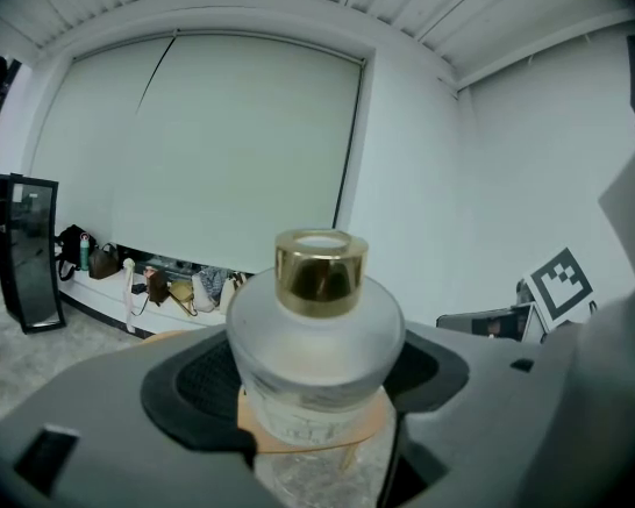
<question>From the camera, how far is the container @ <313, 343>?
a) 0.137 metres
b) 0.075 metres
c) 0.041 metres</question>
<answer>b</answer>
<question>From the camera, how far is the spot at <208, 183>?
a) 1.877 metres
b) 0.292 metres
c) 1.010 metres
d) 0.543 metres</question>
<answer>c</answer>
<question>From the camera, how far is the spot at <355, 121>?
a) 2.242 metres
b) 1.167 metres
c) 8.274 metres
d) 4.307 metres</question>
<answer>b</answer>
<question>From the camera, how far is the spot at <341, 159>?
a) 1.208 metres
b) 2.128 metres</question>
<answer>a</answer>
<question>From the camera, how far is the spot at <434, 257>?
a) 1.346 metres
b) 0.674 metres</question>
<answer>a</answer>
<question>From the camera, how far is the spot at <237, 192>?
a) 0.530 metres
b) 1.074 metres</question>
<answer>b</answer>
